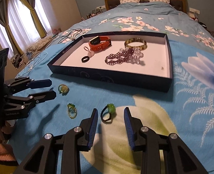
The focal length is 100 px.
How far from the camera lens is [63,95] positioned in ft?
0.618

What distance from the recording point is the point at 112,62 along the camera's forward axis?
216 mm

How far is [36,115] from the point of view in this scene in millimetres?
170

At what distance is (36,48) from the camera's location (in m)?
1.617

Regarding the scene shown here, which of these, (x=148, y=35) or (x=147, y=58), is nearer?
(x=147, y=58)

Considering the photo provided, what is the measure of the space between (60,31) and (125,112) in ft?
9.114

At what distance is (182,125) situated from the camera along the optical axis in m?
0.097

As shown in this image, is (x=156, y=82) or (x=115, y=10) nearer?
(x=156, y=82)

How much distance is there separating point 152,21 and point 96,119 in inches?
35.79

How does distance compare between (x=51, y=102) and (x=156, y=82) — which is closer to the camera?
(x=156, y=82)

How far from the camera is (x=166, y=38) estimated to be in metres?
0.203

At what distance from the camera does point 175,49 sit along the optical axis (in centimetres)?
20.1

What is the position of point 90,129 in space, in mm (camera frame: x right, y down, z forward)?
(-15, 38, 82)

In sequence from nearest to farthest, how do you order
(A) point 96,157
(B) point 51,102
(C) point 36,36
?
(A) point 96,157 < (B) point 51,102 < (C) point 36,36

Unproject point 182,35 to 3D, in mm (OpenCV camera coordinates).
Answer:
(473, -328, 426)

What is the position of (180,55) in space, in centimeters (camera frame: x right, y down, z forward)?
(17.8, -7.7, 18.4)

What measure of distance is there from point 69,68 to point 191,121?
24.4 centimetres

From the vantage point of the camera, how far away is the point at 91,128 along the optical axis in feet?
0.283

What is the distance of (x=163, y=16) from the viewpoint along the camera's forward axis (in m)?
0.780

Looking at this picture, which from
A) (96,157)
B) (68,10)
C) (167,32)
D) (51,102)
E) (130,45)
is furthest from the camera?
(68,10)

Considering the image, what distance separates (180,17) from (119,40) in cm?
120.2

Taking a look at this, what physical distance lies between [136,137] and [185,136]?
82mm

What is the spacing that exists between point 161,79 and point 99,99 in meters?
0.102
